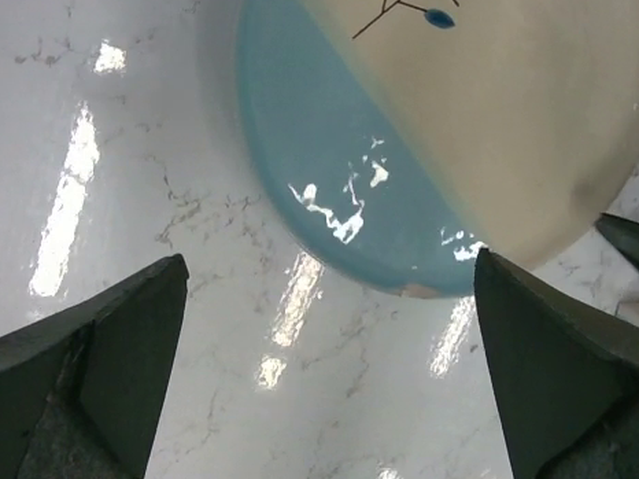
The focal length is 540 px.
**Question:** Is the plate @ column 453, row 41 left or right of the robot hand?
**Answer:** Right

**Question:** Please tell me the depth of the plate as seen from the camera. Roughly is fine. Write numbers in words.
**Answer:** Twenty-four centimetres

